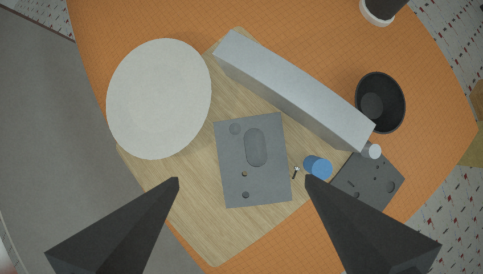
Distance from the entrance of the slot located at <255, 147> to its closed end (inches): 0.4 inches
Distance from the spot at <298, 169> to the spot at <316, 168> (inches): 2.8 inches
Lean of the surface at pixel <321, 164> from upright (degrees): 90 degrees
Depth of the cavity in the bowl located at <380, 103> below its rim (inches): 1.6 inches
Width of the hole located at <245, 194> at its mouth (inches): 0.5 inches
